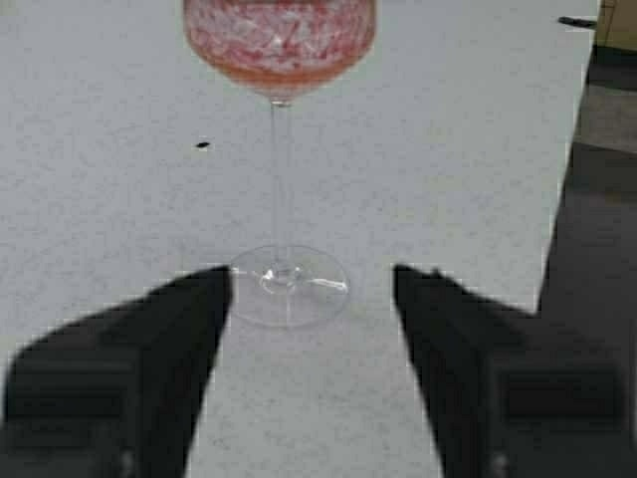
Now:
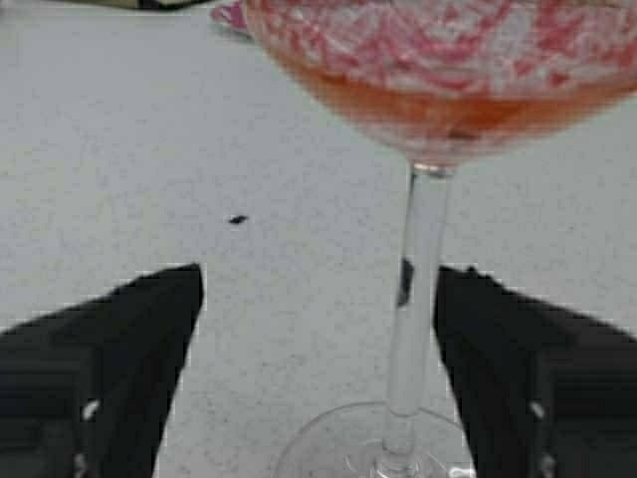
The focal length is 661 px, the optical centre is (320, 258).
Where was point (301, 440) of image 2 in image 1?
[235, 261]
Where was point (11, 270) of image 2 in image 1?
[52, 179]
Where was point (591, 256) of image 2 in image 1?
[435, 162]
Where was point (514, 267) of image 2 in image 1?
[382, 170]
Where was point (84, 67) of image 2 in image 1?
[79, 31]
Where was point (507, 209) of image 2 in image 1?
[388, 134]
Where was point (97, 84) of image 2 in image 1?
[92, 45]
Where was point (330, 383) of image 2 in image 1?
[255, 234]
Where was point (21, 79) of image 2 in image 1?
[30, 42]
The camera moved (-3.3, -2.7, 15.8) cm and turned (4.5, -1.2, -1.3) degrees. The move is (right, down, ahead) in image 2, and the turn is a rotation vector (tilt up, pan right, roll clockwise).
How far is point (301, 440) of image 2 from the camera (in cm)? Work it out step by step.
Same point in image 1: (235, 261)
Lens distortion: small
Corrected for the turn = (235, 261) rotated by (-4.5, 1.2, 1.3) degrees = (248, 311)
Parallax in y = 311 - 440 = -129 px
Pixels from centre = 311 - 258 = 53 px
Depth = (focal length * move down - pixels from centre * move ahead) / parallax = (661 * (-2.7) - 53 * 15.8) / (-129) = (-1784.7 - 837.4) / (-129) = -2622.1 / (-129) = 20.3 cm
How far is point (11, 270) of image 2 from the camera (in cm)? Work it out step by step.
Same point in image 1: (52, 179)
Lens distortion: small
Corrected for the turn = (52, 179) rotated by (-4.5, 1.2, 1.3) degrees = (71, 226)
Parallax in x = 71 - 11 = 60 px
Pixels from centre = 71 - 320 = -249 px
Depth = (focal length * move right - pixels from centre * move ahead) / parallax = (661 * (-3.3) - (-249) * 15.8) / 60 = (-2181.3 - (-3934.2)) / 60 = 1752.9 / 60 = 29.2 cm
